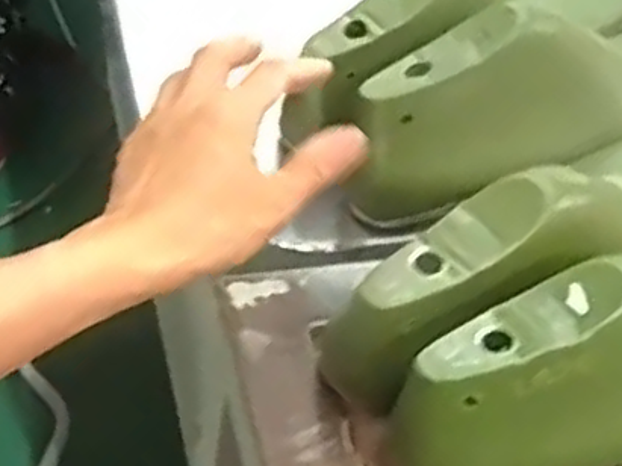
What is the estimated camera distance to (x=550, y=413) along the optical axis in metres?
0.39

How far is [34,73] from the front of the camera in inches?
64.24

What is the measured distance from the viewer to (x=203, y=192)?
1.327 feet

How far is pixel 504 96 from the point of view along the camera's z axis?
51.1 centimetres

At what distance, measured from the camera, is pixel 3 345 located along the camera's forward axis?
0.34m

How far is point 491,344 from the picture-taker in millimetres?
379

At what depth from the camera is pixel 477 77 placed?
50.1 centimetres

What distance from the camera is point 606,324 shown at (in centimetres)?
37.3

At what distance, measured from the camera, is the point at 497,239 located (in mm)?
401
